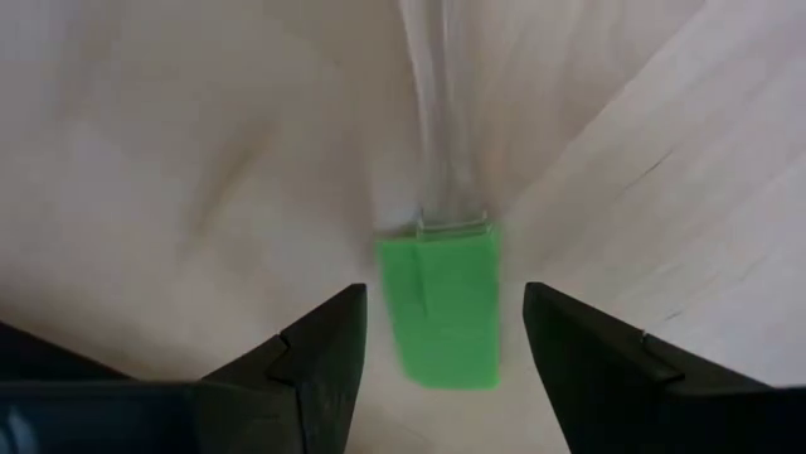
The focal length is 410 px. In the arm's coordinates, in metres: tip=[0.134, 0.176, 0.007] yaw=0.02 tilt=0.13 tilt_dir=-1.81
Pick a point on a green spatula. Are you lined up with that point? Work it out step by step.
Green spatula: at (441, 260)
Where the gripper would land: (440, 257)
Gap right in the image: about 0.001 m
Gap up in the image: about -0.002 m
Image right, in the arm's axes = (cos(yaw), sin(yaw)) = (cos(0.02), sin(0.02)) = (1.000, 0.020)
Image up, in the arm's axes = (-sin(yaw), cos(yaw)) = (-0.020, 1.000)
Move = gap right * image right + gap up * image up = 0.001 * (1.000, 0.020) + (-0.002) * (-0.020, 1.000) = (0.001, -0.002) m
New position = tip + move = (0.134, 0.176) + (0.001, -0.002) = (0.135, 0.174) m
Distance to move = sqrt(0.001^2 + (-0.002)^2) = 0.002 m
Lined up (within 0.02 m)? 0.002 < 0.02, so yes
